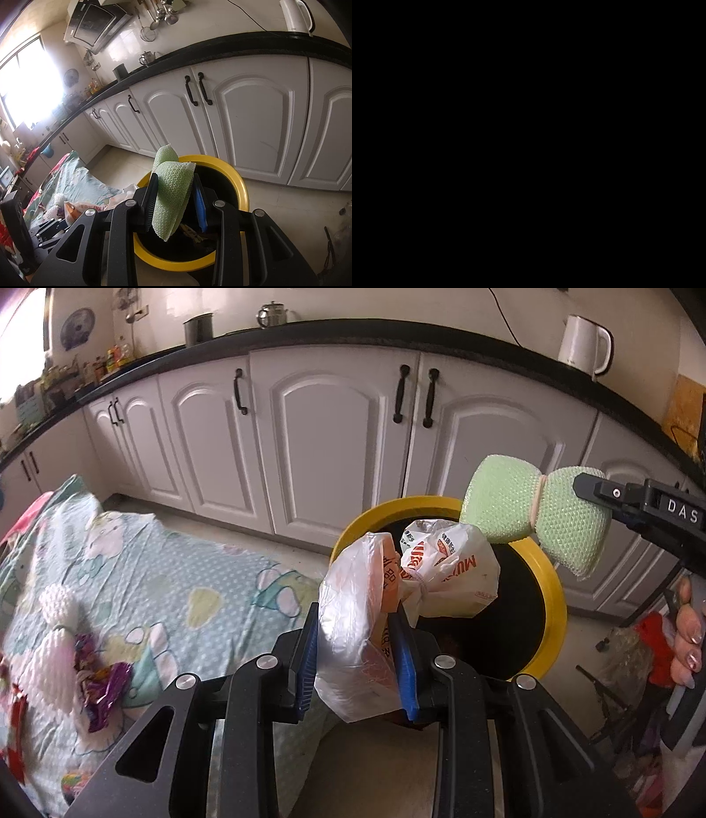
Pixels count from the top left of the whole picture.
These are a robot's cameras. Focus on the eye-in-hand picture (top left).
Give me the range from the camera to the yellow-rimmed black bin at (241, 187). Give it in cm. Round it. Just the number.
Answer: 23
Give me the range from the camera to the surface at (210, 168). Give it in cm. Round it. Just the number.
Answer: 31
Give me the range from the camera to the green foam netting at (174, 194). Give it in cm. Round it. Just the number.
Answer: 11
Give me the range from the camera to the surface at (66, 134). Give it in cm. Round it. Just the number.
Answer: 130
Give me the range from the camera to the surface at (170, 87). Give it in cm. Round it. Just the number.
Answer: 53
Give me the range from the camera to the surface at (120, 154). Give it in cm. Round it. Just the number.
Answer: 156
